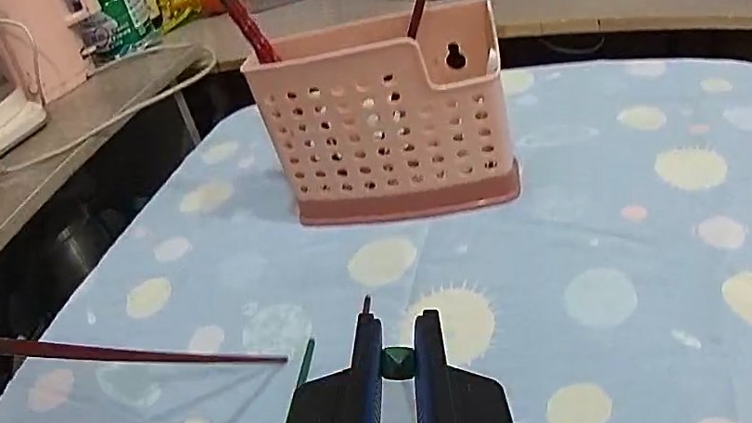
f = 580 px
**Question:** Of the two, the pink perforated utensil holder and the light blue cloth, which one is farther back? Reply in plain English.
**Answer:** The pink perforated utensil holder is more distant.

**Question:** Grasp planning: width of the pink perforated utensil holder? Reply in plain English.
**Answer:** It measures about 18.1cm.

